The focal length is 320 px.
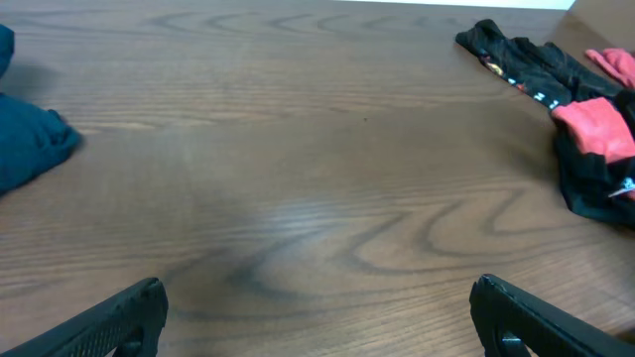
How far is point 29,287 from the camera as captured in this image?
11.01 inches

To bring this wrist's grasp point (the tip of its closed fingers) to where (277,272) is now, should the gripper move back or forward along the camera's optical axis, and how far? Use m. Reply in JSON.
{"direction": "forward", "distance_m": 0.233}

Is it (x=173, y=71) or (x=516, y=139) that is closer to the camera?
(x=173, y=71)

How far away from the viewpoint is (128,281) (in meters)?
0.297

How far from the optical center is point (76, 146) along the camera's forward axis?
37.1 centimetres

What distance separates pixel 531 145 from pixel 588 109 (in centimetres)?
16.1

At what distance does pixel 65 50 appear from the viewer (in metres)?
0.461

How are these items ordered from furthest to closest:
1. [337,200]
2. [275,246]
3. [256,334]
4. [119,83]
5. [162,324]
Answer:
1. [119,83]
2. [337,200]
3. [275,246]
4. [256,334]
5. [162,324]

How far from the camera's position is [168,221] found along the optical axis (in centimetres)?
33.7

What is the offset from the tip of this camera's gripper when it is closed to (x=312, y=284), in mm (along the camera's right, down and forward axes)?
(-7, 73, 232)

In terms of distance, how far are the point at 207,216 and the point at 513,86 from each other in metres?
0.612

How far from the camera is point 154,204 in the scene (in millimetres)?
346

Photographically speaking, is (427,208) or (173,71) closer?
(427,208)

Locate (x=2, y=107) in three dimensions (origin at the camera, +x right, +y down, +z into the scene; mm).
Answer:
(-304, -69, 306)

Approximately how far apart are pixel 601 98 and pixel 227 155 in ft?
2.255

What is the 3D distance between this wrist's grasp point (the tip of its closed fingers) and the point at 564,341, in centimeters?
5.9

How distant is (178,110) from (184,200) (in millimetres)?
145

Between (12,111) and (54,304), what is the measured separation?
19.1 cm

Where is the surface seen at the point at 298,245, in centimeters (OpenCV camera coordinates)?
(-2.4, 7.2, 34.9)

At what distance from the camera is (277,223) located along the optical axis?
0.360 m

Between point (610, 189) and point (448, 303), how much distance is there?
0.333m

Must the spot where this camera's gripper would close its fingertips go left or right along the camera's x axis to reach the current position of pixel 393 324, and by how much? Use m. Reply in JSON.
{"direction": "right", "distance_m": 0.074}

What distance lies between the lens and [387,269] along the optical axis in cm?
35.2

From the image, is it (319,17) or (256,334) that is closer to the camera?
(256,334)

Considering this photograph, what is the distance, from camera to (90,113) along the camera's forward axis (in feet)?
1.318

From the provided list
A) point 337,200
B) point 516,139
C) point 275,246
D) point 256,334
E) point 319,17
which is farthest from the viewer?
point 319,17

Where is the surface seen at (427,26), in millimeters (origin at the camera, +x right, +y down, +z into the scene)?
(236, -337, 705)
